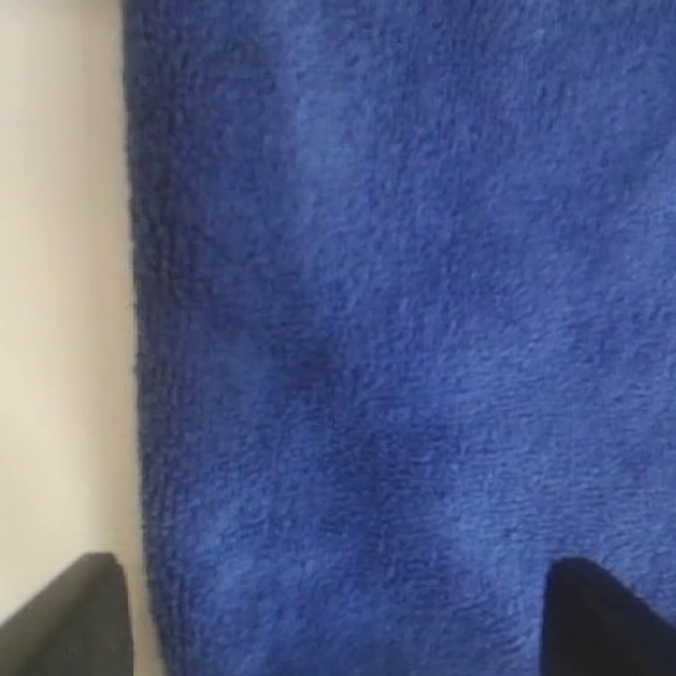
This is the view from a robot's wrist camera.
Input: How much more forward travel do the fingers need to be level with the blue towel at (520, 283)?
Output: Approximately 38 millimetres
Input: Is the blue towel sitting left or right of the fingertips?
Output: Right
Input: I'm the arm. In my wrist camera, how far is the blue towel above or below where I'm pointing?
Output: Up by 40 millimetres
